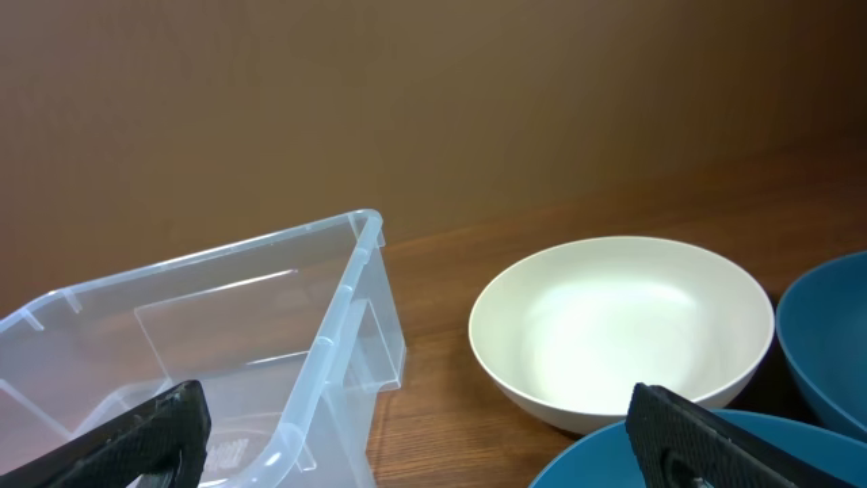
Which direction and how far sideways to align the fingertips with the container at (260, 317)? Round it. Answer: left: 0.17m
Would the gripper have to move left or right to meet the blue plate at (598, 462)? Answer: right
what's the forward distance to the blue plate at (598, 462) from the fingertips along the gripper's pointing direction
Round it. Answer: ~0.09m
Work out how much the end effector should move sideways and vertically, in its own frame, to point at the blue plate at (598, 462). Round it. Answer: right: 0.09m, then down: 0.13m
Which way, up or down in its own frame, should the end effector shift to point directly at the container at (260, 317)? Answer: down
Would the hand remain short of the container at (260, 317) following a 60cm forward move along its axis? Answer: no
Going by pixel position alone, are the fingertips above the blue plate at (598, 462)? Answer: yes
